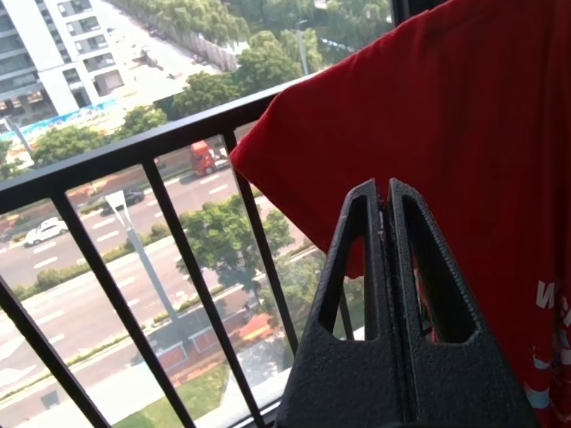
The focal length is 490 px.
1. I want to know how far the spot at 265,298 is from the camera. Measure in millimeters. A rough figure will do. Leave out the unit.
946
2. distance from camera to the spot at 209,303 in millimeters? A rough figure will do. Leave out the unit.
880
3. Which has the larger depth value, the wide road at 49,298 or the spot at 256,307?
spot at 256,307
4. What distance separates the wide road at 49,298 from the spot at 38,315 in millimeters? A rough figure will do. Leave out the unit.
32
